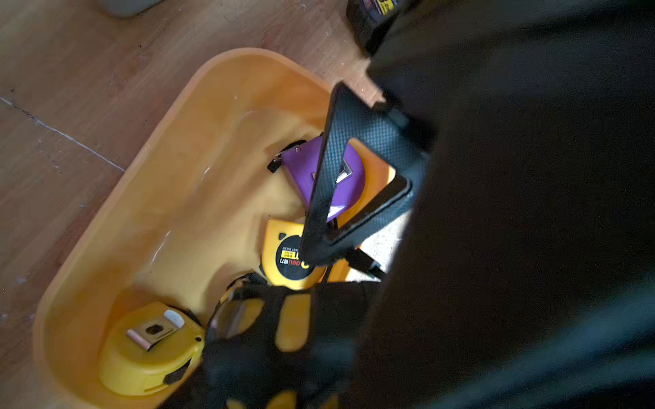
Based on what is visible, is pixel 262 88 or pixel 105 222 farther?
pixel 262 88

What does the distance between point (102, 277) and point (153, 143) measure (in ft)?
0.347

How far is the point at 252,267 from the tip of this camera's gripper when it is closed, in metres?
0.139

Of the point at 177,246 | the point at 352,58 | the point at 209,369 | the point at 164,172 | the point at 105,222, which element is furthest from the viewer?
the point at 352,58

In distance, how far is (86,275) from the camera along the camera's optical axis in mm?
158

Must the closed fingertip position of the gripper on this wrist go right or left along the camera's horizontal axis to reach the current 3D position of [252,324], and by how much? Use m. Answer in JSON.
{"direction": "left", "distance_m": 0.023}

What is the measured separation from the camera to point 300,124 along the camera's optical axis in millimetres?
238

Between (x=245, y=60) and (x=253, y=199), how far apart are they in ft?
0.360

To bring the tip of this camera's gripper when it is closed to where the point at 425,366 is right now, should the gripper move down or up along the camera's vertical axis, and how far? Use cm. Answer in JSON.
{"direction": "up", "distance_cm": 2.7}

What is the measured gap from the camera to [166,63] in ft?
0.716

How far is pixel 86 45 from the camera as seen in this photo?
0.206 meters

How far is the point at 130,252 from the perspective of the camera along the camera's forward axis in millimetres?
188

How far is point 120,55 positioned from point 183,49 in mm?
53

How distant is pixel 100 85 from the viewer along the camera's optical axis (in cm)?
20.5

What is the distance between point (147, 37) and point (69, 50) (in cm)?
6.3

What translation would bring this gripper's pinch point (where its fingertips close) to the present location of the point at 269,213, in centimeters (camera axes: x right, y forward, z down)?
(-5.8, 12.6, -3.8)

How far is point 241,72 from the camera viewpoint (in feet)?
0.605

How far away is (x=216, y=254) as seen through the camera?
0.686 feet

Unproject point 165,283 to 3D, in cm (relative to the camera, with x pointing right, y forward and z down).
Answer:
(-14.3, 20.0, 6.9)

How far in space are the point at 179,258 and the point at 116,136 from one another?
0.383ft

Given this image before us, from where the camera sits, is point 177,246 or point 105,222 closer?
point 105,222

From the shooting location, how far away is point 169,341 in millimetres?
166

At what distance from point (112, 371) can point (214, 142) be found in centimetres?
17.0

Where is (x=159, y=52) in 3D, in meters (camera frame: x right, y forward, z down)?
(-0.162, 0.218, -0.131)

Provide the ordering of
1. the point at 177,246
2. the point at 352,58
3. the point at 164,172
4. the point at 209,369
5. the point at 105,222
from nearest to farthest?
the point at 209,369, the point at 105,222, the point at 164,172, the point at 177,246, the point at 352,58

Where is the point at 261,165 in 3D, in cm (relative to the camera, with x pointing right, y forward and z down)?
(-6.7, 22.5, -3.1)

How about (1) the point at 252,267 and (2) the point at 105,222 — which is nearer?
(2) the point at 105,222
